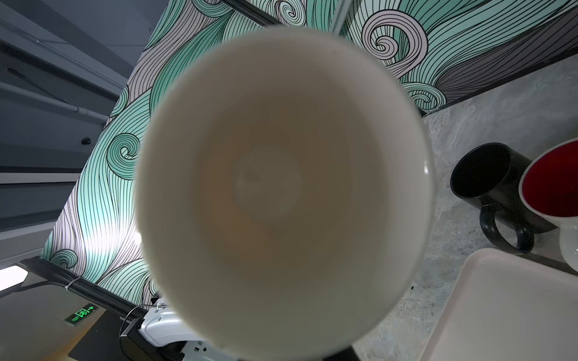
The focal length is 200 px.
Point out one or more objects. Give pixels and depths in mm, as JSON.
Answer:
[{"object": "black mug", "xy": [487, 175], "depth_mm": 310}]

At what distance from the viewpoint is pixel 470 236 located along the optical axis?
1.136 feet

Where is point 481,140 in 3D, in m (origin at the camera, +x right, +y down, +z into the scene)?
(0.381, -0.071, 0.420)

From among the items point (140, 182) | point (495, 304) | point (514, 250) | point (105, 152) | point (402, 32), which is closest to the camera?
point (140, 182)

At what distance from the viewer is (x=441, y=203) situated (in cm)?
44.1

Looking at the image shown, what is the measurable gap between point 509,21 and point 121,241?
114.3cm

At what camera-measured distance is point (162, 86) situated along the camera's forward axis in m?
0.692

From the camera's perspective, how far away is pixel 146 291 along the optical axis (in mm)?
698

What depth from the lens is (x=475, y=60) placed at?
1.528 feet

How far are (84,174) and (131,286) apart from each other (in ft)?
1.277

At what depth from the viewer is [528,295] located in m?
0.243

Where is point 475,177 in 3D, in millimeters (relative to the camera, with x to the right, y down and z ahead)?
(274, 0, 312)

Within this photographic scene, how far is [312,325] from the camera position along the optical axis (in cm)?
6.8

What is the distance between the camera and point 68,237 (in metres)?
0.684

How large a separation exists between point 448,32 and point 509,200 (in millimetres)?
387

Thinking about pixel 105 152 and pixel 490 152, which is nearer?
pixel 490 152

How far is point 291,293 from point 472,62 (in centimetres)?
63.9

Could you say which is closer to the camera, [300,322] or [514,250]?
[300,322]
